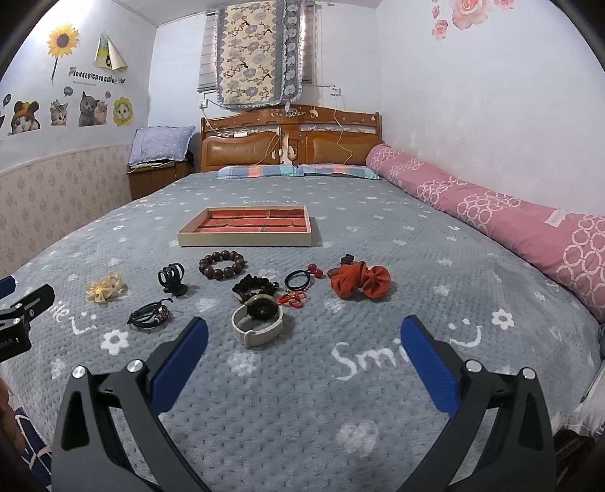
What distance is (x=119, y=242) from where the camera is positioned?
0.53 metres

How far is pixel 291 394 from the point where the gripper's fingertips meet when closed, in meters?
0.13

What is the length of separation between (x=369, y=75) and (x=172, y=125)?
2145 mm

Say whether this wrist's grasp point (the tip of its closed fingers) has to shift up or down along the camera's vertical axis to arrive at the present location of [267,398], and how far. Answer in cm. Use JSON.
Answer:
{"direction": "down", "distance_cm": 11.1}

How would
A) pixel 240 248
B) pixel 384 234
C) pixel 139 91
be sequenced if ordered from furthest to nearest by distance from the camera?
pixel 139 91
pixel 384 234
pixel 240 248

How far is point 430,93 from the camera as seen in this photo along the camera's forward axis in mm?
1127

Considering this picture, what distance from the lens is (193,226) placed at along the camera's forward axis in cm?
61.0

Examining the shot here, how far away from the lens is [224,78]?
1.74 metres

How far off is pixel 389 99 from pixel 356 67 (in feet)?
1.74

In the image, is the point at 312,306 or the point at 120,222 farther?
the point at 120,222

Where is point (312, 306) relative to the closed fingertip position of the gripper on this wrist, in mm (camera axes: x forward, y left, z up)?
(212, -12, -50)

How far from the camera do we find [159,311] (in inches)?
10.89

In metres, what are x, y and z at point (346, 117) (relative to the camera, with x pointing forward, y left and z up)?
(2.025, -0.430, 1.301)

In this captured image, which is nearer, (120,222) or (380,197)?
(120,222)

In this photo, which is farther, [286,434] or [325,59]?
[325,59]

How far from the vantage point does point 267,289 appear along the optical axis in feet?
1.19

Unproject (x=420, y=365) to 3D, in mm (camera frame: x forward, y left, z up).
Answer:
(86, -53, -53)

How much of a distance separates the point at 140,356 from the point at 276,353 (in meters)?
0.18

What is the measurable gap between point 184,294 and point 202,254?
0.15 m

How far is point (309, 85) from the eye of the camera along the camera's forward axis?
1899 millimetres

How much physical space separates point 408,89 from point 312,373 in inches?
78.43

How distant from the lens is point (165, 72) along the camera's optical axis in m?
1.70

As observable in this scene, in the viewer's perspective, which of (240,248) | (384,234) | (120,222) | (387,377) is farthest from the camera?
(120,222)

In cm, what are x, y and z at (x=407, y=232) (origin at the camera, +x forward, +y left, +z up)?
(63.4, -30.5, 4.8)

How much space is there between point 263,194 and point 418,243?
78.7cm

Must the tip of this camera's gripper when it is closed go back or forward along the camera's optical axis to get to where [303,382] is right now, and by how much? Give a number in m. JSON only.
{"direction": "forward", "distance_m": 0.086}

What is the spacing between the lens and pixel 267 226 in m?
0.65
